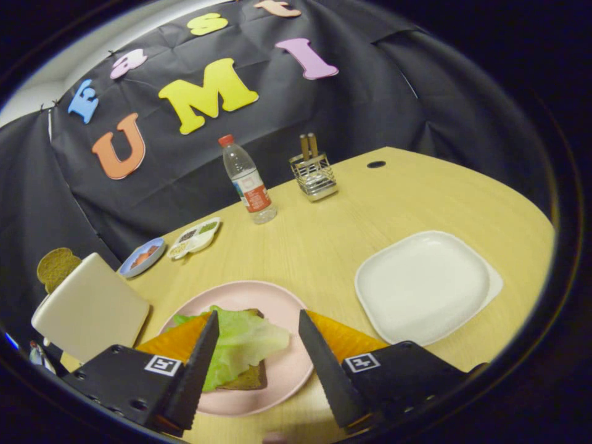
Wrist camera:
The range from the camera to the white divided dish located at <196, 237> is 48.9 centimetres.
The camera's distance to the pink plate located at <258, 296> is greater than its distance to the white square tray located at <426, 285> by 6.9 centimetres.
Point <399, 325> sits 14.1 centimetres from the camera.
The Euclidean distance from the white divided dish located at <196, 237> to the pink plate located at <258, 296> measures 34.4 centimetres.
The camera's distance to point <412, 122> is greater than its distance to point <208, 280> by 35.6 centimetres.
Along the camera's viewing axis, point <222, 269> is 34.5 centimetres out.
Relative to the camera, point <294, 246> sits at a depth of 33.1 centimetres.
